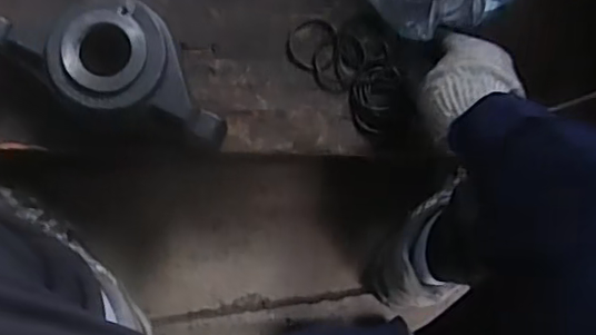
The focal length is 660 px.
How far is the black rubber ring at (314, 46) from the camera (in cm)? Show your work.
Edge pixels: (313, 17), (313, 75)
Actual span ≈ 5.8 cm
Span in pixels = 75 − 17 = 58 px
Distance = focal length × actual span ÷ span in pixels = 660 × 5.8 ÷ 58 = 66.0 cm
